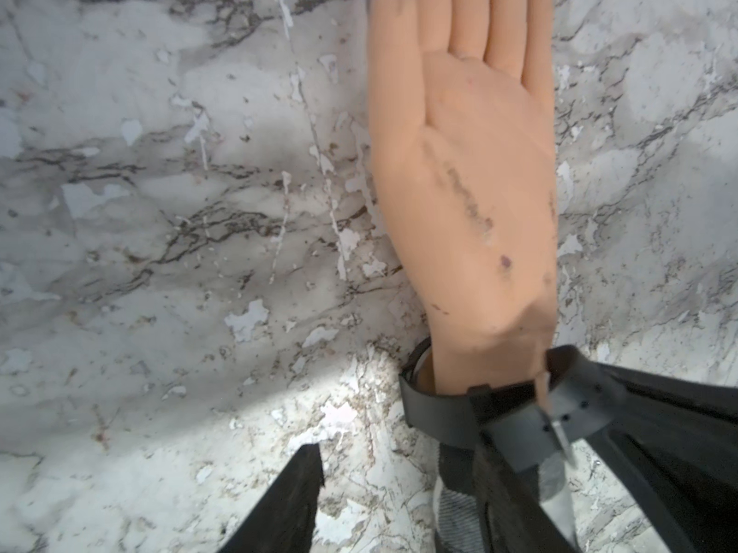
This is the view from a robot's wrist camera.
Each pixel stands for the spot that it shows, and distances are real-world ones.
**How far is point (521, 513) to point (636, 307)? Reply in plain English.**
About 7.3 inches, straight-line.

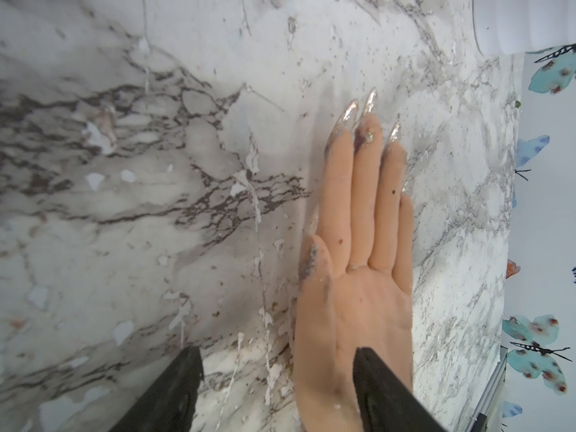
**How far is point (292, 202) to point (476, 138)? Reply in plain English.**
About 12.1 inches, straight-line.

